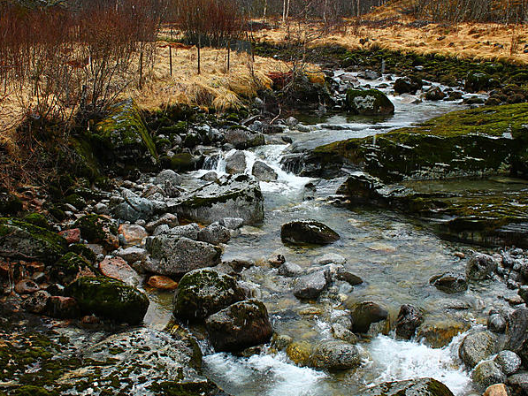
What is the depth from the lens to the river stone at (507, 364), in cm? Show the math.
Opposite edges: (500, 351), (517, 371)
True size parallel to the image plane ≈ 25.3 cm
Apparent size = √((517 − 500)² + (371 − 351)²) = 26 px
Focal length ≈ 410 px
Depth = focal length × true size / apparent size = 410 × 25.3 / 26 = 399.0 cm
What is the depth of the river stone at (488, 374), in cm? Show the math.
Opposite edges: (474, 383), (499, 366)
True size parallel to the image plane ≈ 29.1 cm
Apparent size = √((499 − 474)² + (383 − 366)²) = 30 px
Depth = focal length × true size / apparent size = 410 × 29.1 / 30 = 397.7 cm
